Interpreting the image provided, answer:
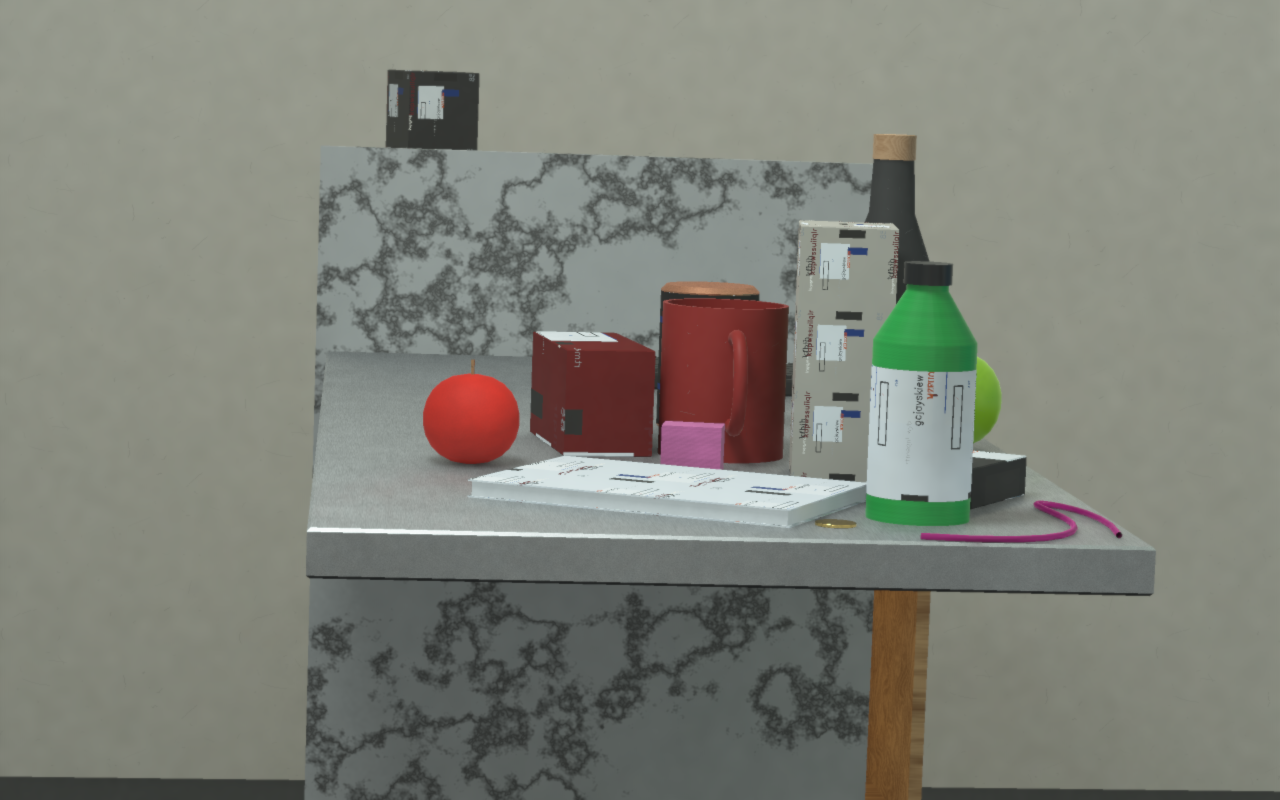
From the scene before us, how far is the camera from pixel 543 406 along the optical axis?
91.93 inches

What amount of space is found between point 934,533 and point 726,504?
131 millimetres

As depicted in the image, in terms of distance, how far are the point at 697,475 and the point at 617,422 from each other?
17.9 cm

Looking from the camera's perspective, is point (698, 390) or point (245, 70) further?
point (245, 70)

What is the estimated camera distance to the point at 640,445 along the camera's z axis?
7.438 feet

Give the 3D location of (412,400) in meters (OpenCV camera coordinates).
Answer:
(-0.181, 0.000, 2.574)

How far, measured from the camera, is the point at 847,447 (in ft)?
7.114

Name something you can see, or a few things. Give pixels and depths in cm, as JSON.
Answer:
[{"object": "mug", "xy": [727, 372], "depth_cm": 224.5}]

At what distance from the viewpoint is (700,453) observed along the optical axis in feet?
7.139

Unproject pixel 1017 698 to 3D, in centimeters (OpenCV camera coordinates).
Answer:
(57.2, 45.2, 491.4)

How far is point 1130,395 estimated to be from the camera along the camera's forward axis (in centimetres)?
488.0

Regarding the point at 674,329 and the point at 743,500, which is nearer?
the point at 743,500

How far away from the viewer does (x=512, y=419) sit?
2.184 meters

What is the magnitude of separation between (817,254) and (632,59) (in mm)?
2626

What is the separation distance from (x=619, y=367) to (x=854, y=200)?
2.523 ft

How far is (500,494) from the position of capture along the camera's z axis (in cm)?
203.0

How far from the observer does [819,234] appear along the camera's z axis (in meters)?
2.154

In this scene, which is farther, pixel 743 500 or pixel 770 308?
pixel 770 308
